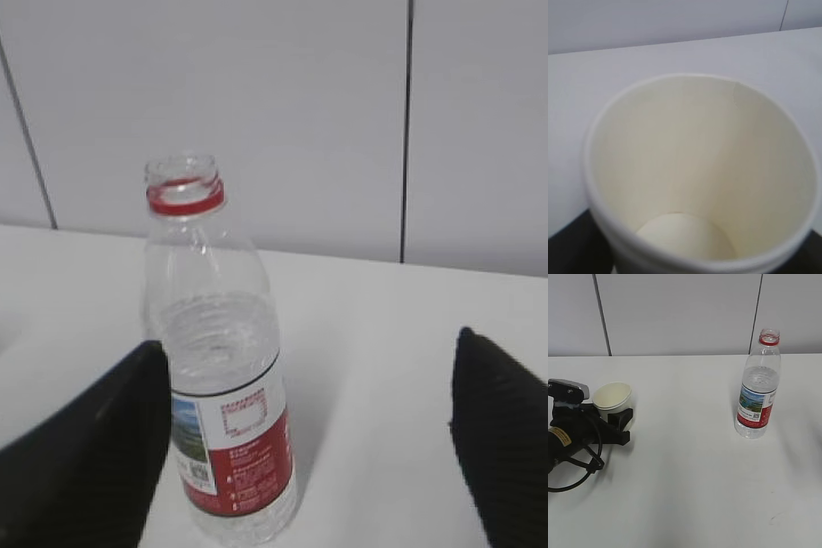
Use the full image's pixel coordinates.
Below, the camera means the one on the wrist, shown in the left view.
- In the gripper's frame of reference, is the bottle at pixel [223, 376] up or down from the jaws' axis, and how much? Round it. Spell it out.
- down: eight centimetres
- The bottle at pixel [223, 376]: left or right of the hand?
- left
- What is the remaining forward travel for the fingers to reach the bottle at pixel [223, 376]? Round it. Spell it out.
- eleven centimetres
